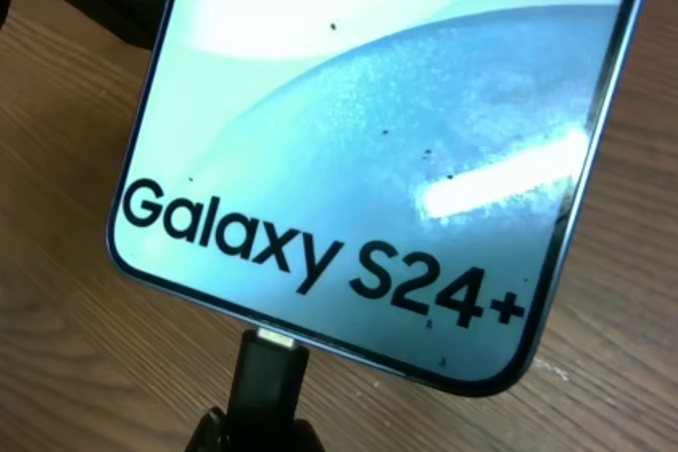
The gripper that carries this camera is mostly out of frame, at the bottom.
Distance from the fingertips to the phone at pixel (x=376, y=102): 6.2 cm.
